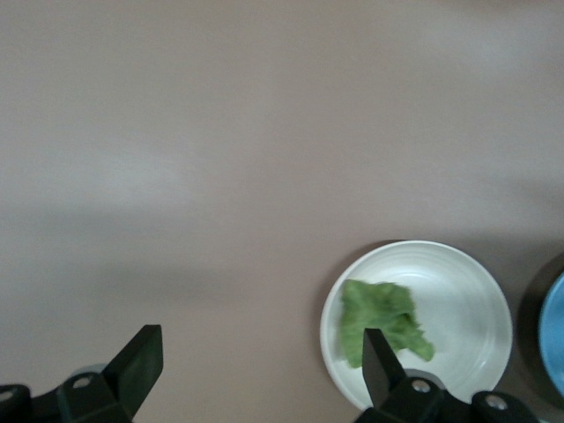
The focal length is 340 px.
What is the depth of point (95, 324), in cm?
39.9
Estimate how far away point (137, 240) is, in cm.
39.6
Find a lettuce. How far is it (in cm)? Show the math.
Position in the image: (382, 306)
Opposite edges: (340, 324), (415, 317)
Size in pixels = sqrt((415 - 340)^2 + (324 - 317)^2) = 75 px
True size ≈ 7.8 cm
Depth = focal length * true size / size in pixels = 340 * 7.8 / 75 = 35.4 cm
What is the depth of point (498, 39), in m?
0.38
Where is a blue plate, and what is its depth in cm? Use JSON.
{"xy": [551, 322], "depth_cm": 35.2}
